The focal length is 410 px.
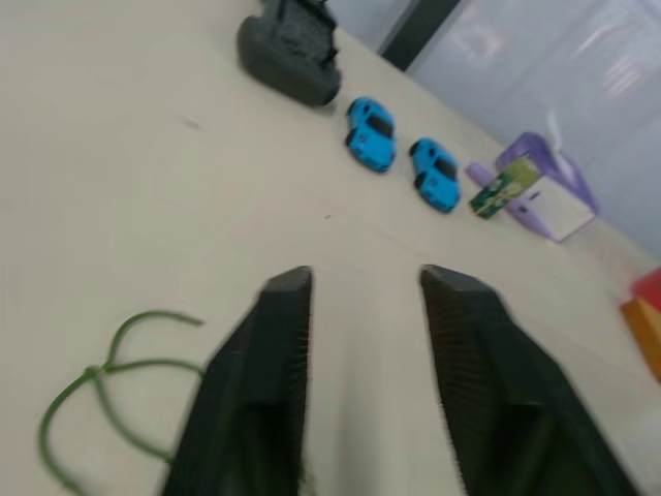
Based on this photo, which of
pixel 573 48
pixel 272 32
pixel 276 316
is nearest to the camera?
pixel 276 316

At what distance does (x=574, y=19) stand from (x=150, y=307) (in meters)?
0.809

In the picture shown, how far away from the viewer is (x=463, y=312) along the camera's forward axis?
2.94 inches

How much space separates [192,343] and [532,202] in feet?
1.510

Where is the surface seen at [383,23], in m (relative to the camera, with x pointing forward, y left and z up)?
(0.699, -0.085, 0.392)

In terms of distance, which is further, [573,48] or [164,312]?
[573,48]

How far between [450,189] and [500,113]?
48.7 cm

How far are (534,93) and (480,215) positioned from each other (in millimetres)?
459

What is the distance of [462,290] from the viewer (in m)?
0.080

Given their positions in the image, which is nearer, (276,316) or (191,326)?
(276,316)

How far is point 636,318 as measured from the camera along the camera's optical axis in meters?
0.485

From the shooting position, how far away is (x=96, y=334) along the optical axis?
14.0 cm

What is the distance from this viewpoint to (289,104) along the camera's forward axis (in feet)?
1.070

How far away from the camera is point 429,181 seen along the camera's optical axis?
37.6cm

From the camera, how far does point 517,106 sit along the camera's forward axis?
76.5 centimetres

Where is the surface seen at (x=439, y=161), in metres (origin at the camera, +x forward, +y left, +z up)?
(0.402, -0.104, 0.087)

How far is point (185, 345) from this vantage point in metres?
0.157

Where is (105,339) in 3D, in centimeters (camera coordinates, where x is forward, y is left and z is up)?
(14.1, 8.0, -3.2)

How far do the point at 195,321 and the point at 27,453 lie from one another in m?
0.066

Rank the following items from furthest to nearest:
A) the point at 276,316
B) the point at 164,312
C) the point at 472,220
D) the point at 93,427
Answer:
the point at 472,220
the point at 164,312
the point at 93,427
the point at 276,316

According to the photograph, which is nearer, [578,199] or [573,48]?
[578,199]

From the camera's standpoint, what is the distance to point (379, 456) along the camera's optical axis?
178 mm
